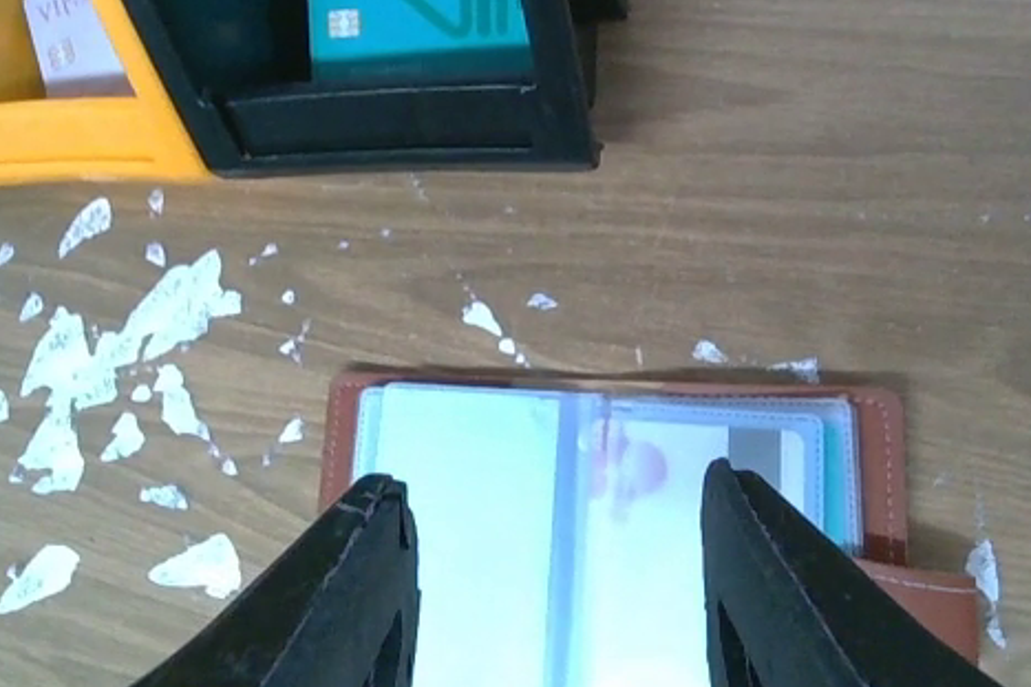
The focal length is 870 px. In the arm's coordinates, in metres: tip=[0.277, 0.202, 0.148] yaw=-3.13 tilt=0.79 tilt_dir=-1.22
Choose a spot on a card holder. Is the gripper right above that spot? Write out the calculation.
Card holder: at (619, 453)
Where the gripper would land: (737, 490)
Gap right in the image: about -0.028 m
Gap up in the image: about 0.009 m
Image right, in the arm's axes = (cos(yaw), sin(yaw)) = (cos(-3.13), sin(-3.13)) = (-1.000, -0.012)
Image up, in the arm's axes = (-sin(yaw), cos(yaw)) = (0.012, -1.000)
Move = gap right * image right + gap up * image up = -0.028 * (-1.000, -0.012) + 0.009 * (0.012, -1.000) = (0.028, -0.009) m
New position = tip + move = (0.277, 0.202) + (0.028, -0.009) = (0.305, 0.193) m
Length of the move = sqrt(0.028^2 + (-0.009)^2) = 0.029 m
Lined up (within 0.02 m)? 0.029 >= 0.02, so no
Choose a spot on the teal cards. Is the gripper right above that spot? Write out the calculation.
Teal cards: at (424, 1)
Where the gripper would land: (737, 490)
Gap right in the image: about -0.075 m
Gap up in the image: about 0.137 m
Image right, in the arm's axes = (cos(yaw), sin(yaw)) = (cos(-3.13), sin(-3.13)) = (-1.000, -0.012)
Image up, in the arm's axes = (-sin(yaw), cos(yaw)) = (0.012, -1.000)
Move = gap right * image right + gap up * image up = -0.075 * (-1.000, -0.012) + 0.137 * (0.012, -1.000) = (0.077, -0.136) m
New position = tip + move = (0.277, 0.202) + (0.077, -0.136) = (0.354, 0.066) m
Length of the move = sqrt(0.077^2 + (-0.136)^2) = 0.156 m
Lined up (within 0.02 m)? 0.156 >= 0.02, so no
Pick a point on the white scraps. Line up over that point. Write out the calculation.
White scraps: at (122, 354)
Where the gripper would land: (737, 490)
Gap right in the image: about -0.203 m
Gap up in the image: about 0.044 m
Image right, in the arm's axes = (cos(yaw), sin(yaw)) = (cos(-3.13), sin(-3.13)) = (-1.000, -0.012)
Image up, in the arm's axes = (-sin(yaw), cos(yaw)) = (0.012, -1.000)
Move = gap right * image right + gap up * image up = -0.203 * (-1.000, -0.012) + 0.044 * (0.012, -1.000) = (0.204, -0.042) m
New position = tip + move = (0.277, 0.202) + (0.204, -0.042) = (0.481, 0.160) m
Length of the move = sqrt(0.204^2 + (-0.042)^2) = 0.208 m
Already lined up (within 0.02 m)? 0.208 >= 0.02, so no
